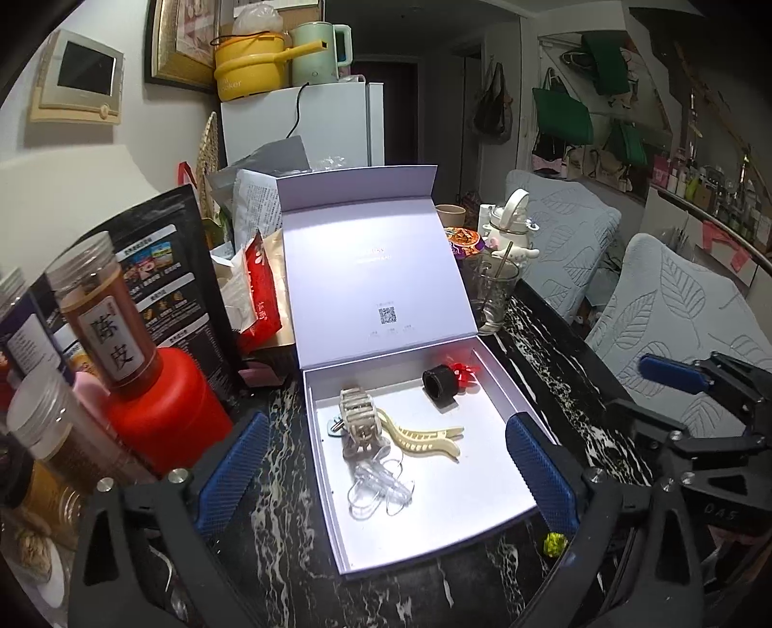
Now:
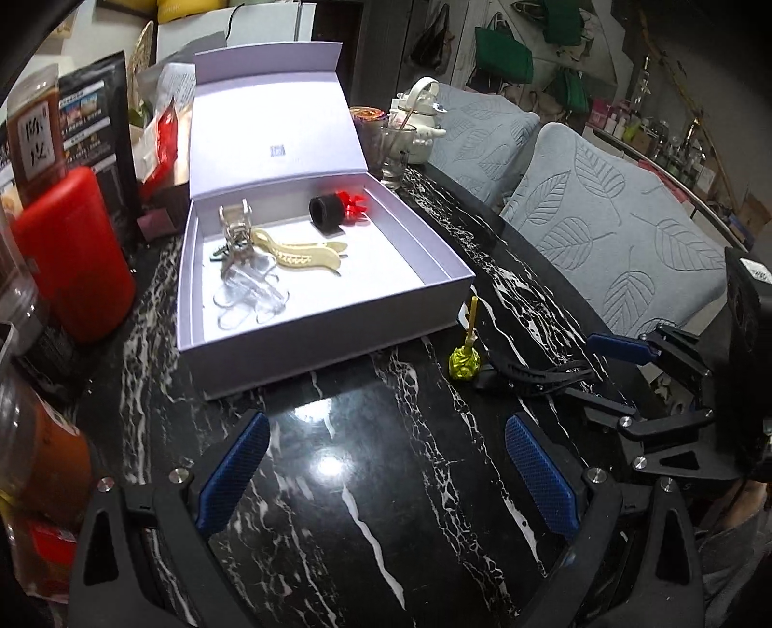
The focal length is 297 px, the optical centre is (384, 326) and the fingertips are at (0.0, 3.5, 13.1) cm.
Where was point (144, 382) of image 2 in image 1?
[281, 556]
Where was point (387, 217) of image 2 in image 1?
[498, 391]
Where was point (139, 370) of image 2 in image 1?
[273, 544]
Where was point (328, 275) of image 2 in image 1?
[448, 462]
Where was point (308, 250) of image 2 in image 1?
[429, 441]
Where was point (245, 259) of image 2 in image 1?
[371, 451]
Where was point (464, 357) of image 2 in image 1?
[556, 540]
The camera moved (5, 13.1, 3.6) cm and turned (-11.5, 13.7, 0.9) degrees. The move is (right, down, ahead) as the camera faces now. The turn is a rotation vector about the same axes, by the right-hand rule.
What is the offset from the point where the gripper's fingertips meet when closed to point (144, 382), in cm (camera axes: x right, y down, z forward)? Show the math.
Match in image 1: (281, 556)
Lens distortion: too large to triangulate
Depth by eye ≈ 17.9 cm
Right of the camera ≈ -19.5 cm
Down from the camera ≈ 4.5 cm
From the fingertips = (right, down, depth) - fingertips = (-19.5, 4.5, 17.9) - (0.0, 3.5, 13.1) = (-19.5, 1.0, 4.8) cm
Between the fingers? no
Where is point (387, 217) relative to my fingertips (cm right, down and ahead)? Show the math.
Match in image 1: (498, 391)
Lens distortion: too large to triangulate
Depth by eye ≈ 32.7 cm
Right of the camera ≈ 0.4 cm
Down from the camera ≈ -12.6 cm
From the fingertips = (right, down, depth) - fingertips = (0.4, -12.6, 32.7) - (0.0, 3.5, 13.1) = (0.4, -16.1, 19.6) cm
Between the fingers? no
